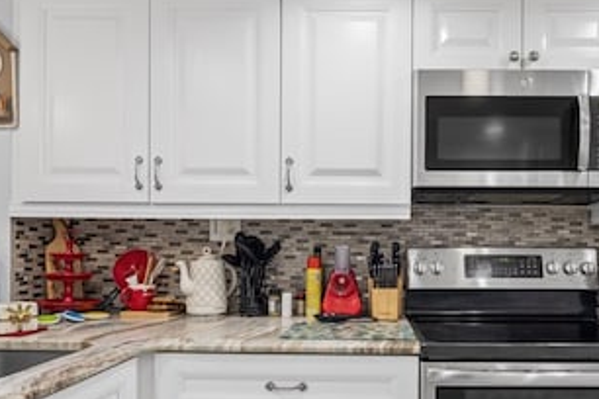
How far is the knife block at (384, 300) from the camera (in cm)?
216.2
